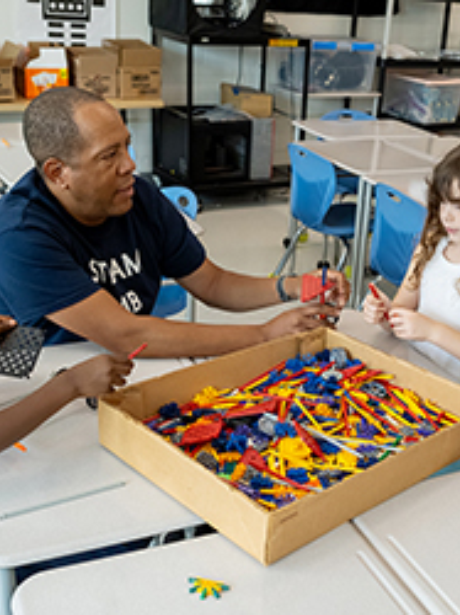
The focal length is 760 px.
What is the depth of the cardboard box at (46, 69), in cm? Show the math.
Edges: (41, 46), (41, 93)
Real size: about 29.3 cm
Size in the image = 93 - 46 = 47 px
Depth = focal length * real size / size in the image = 760 * 29.3 / 47 = 473.8 cm
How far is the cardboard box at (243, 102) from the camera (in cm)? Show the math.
Edges: (220, 93), (273, 108)
Real size: about 38.3 cm
Size in the image = sqrt((273 - 220)^2 + (108 - 93)^2) = 55 px
Depth = focal length * real size / size in the image = 760 * 38.3 / 55 = 529.2 cm
